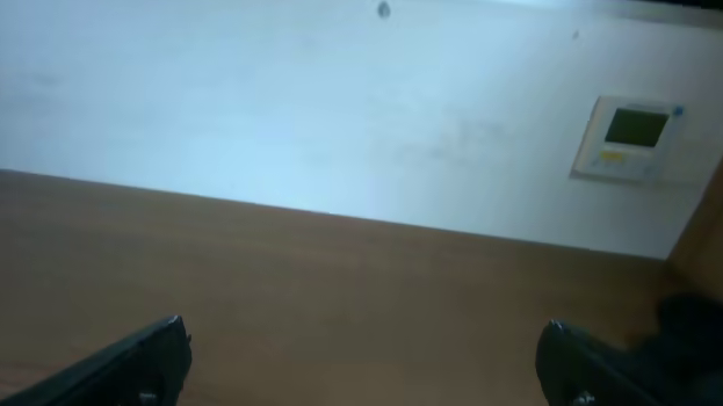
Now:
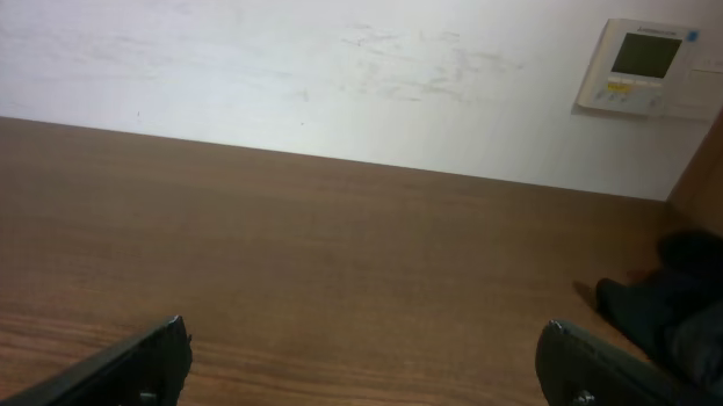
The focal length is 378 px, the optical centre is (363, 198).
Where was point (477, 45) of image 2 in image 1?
[482, 119]
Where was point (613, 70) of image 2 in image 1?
[606, 140]
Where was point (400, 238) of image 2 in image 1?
[413, 297]
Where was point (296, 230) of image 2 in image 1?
[318, 289]
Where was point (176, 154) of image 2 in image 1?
[209, 213]
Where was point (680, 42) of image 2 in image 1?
[668, 116]
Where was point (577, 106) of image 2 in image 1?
[574, 171]
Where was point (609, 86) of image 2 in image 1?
[604, 154]
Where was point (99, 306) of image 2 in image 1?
hidden
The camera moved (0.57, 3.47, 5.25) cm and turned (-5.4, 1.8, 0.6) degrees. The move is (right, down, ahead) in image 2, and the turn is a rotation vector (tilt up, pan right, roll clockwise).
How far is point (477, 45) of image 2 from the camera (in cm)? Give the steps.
In image 1: (482, 119)
Lens distortion: small
With the camera's turn undone = (482, 119) rotated by (5.4, -1.8, -0.6) degrees = (471, 81)
Shift in y = 81 − 45 = 36 px
Pixels from centre = 81 − 198 = -117 px
Depth = (focal length × move down − pixels from centre × move ahead) / shift = (378 × 3.47 − (-117) × 5.25) / 36 = (1311.66 − (-614.25)) / 36 = 1925.91 / 36 = 53.5 cm
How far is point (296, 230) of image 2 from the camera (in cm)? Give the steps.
In image 1: (318, 289)
Lens distortion: small
With the camera's turn undone = (318, 289) rotated by (5.4, -1.8, -0.6) degrees = (308, 253)
Shift in y = 253 − 230 = 23 px
Pixels from centre = 253 − 198 = 55 px
Depth = (focal length × move down − pixels from centre × move ahead) / shift = (378 × 3.47 − 55 × 5.25) / 23 = (1311.66 − 288.75) / 23 = 1022.91 / 23 = 44.5 cm
